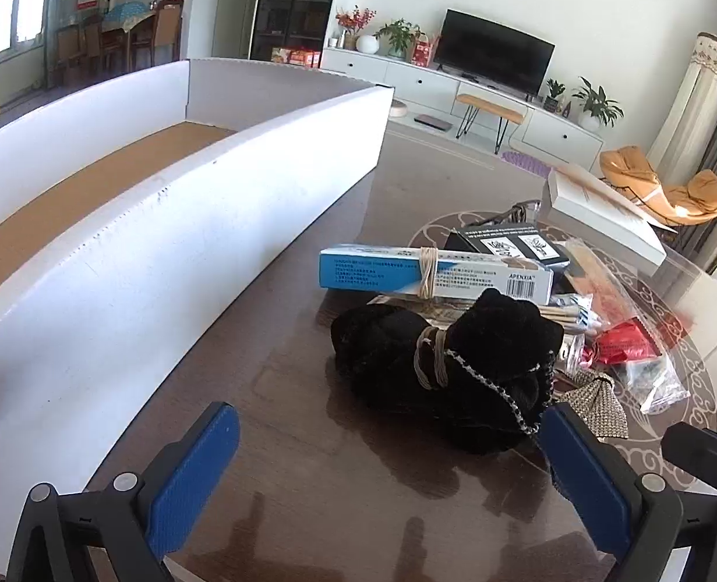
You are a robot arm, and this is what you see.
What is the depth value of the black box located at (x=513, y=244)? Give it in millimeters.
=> About 271 millimeters
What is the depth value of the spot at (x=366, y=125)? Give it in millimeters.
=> About 321 millimeters
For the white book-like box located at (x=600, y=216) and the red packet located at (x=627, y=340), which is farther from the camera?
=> The white book-like box
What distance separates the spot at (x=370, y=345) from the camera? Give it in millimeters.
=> About 171 millimeters
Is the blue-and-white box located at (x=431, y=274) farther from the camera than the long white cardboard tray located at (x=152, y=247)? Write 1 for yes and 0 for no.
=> 1
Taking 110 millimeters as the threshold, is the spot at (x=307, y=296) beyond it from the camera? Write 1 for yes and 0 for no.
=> 1
